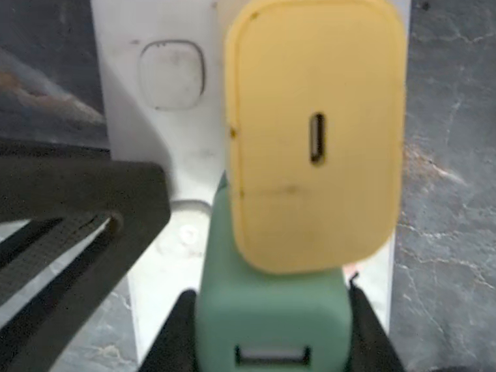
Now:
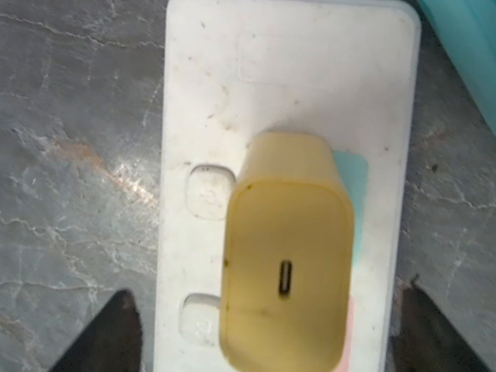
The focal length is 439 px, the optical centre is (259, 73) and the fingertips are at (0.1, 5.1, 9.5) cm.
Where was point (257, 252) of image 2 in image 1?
[274, 109]
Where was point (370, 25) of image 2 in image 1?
out of view
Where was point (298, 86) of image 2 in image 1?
out of view
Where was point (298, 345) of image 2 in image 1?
[343, 221]
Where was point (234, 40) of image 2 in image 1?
out of view
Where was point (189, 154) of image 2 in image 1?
[136, 29]
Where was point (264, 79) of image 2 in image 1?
out of view
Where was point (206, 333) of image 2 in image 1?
[191, 244]
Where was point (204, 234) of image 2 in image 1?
[171, 128]
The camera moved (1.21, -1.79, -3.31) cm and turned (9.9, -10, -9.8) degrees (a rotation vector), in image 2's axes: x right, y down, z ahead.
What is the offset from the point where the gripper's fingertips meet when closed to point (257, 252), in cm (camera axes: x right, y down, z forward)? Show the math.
In image 1: (274, 109)
Lens distortion: small
Corrected for the turn = (274, 109) rotated by (-9.9, 10, 9.8) degrees = (340, 198)
Shift in x = 340 - 257 = 83 px
Pixels from centre = 340 - 259 = 81 px
Depth = (focal length * move right - pixels from centre * move ahead) / shift = (439 * 1.21 - 81 * (-3.31)) / 83 = (531.19 - (-268.11)) / 83 = 799.3 / 83 = 9.6 cm
Right of the camera ≈ -0.1 cm
Down from the camera ≈ 3.7 cm
Offset = (right, down, depth) - fingertips = (-0.1, 3.7, 9.6) - (0.1, 5.1, 9.5) = (-0.2, -1.4, 0.1) cm
Is that point where the fingertips would close? maybe
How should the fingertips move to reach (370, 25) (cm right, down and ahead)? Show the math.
In image 1: out of view, so can't triangulate
Depth ≈ 12.5 cm
Right of the camera = (x - centre x) * depth / focal length = (370 - 259) * 12.5 / 439 = 3.2 cm
Down from the camera = (y - centre y) * depth / focal length = (25 - 73) * 12.5 / 439 = -1.4 cm
Offset = (right, down, depth) - fingertips = (3.2, -1.4, 12.5) - (0.1, 5.1, 9.5) = (3.1, -6.5, 3.0) cm
Is that point where the fingertips would close? no
